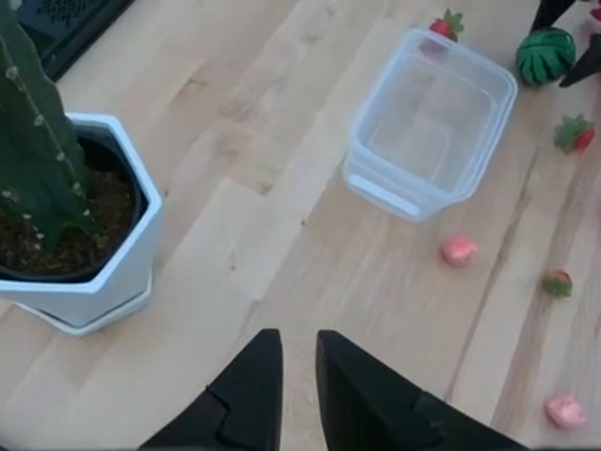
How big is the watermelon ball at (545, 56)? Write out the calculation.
Actual size ≈ 5.9 cm
Opposite edges: (537, 31), (553, 80)
Size in pixels = √((553 - 537)² + (80 - 31)²) = 52 px
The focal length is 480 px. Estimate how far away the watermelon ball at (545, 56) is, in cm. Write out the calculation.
Distance from the camera = focal length × actual size / size in pixels = 480 × 5.9 / 52 = 54.5 cm
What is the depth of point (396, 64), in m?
0.487
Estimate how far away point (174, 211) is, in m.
0.463
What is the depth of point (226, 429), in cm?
6.3
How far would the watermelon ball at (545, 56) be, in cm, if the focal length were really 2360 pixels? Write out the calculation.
Distance from the camera = focal length × actual size / size in pixels = 2360 × 5.9 / 52 = 267.8 cm
